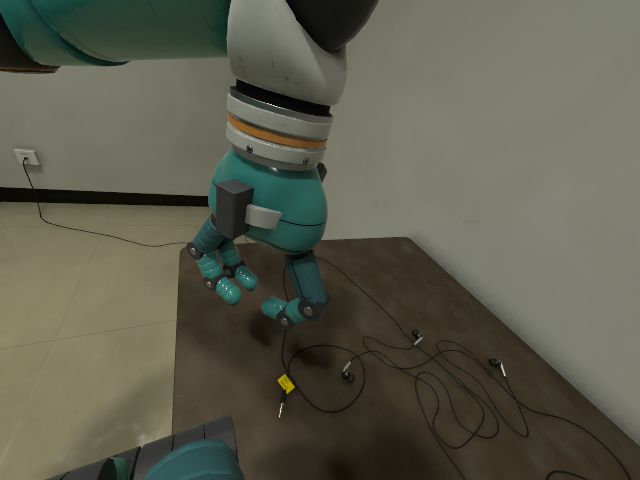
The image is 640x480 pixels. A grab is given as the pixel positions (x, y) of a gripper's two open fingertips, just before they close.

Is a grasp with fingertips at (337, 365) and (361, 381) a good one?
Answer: Yes

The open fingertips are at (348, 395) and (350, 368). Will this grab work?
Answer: No

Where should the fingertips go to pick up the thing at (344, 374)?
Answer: [[334, 368], [361, 380]]

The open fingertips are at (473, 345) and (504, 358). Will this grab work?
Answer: No

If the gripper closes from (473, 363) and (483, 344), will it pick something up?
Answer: No

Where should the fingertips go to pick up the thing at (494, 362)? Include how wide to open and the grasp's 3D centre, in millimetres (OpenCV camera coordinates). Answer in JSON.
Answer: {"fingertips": [[479, 361], [512, 373]], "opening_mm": 57, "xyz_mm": [299, 217, 402]}

